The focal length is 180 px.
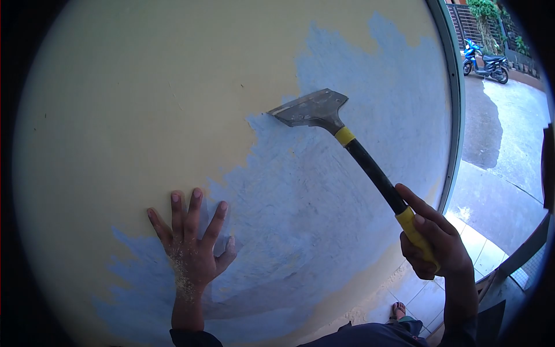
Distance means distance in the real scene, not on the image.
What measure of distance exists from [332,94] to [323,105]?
30 mm

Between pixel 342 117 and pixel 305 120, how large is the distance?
9.4cm

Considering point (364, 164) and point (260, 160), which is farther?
point (260, 160)

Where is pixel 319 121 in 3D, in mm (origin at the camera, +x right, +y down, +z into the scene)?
(44, -59, 212)

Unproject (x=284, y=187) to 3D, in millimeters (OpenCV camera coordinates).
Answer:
(1, 28, 274)

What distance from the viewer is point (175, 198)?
19.8 cm

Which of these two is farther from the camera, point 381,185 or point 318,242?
point 318,242

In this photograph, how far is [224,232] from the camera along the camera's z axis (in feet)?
0.853

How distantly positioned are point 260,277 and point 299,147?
0.965 ft

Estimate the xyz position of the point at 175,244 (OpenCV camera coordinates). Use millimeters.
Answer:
(-158, 109, 206)

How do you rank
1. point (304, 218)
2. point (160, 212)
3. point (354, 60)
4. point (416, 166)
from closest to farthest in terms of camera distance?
point (160, 212) → point (354, 60) → point (304, 218) → point (416, 166)

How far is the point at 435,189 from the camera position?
70.9 centimetres

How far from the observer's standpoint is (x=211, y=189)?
0.227 m

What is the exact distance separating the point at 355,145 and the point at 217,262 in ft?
0.865

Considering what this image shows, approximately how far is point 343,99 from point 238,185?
0.189 m

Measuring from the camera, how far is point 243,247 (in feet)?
0.938

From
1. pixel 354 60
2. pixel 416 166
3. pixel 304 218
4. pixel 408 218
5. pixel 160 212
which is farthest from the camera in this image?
pixel 416 166

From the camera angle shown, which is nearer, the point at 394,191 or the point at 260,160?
the point at 394,191

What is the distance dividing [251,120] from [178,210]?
157 mm

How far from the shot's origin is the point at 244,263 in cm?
30.2

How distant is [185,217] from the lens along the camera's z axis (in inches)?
8.11

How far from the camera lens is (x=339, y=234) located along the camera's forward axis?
38.9 centimetres

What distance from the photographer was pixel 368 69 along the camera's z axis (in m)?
0.261
